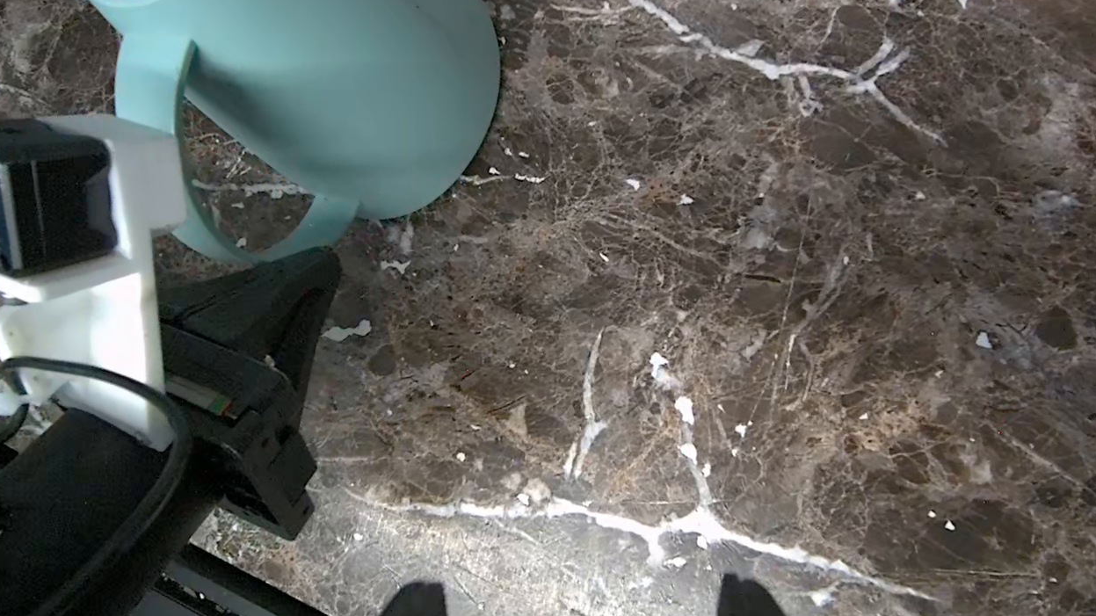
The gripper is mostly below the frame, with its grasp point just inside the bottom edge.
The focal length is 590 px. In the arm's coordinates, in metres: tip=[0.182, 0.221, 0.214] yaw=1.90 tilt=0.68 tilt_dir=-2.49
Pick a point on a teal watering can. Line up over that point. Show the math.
Teal watering can: at (291, 7)
Going straight down, the gripper lands at: (680, 452)
Gap right in the picture ≈ -0.125 m
Gap up in the picture ≈ 0.156 m
Picture right, in the arm's axes = (cos(yaw), sin(yaw)) = (cos(1.90), sin(1.90)) = (-0.323, 0.946)
Picture up, in the arm's axes = (-sin(yaw), cos(yaw)) = (-0.946, -0.323)
Move = gap right × picture right + gap up × picture up = -0.125 × (-0.323, 0.946) + 0.156 × (-0.946, -0.323) = (-0.107, -0.169) m
Target = tip + move = (0.182, 0.221) + (-0.107, -0.169) = (0.075, 0.052) m
Distance to move = √((-0.107)² + (-0.169)²) = 0.200 m
Lined up before moving (within 0.02 m)? 0.200 ≥ 0.02, so no
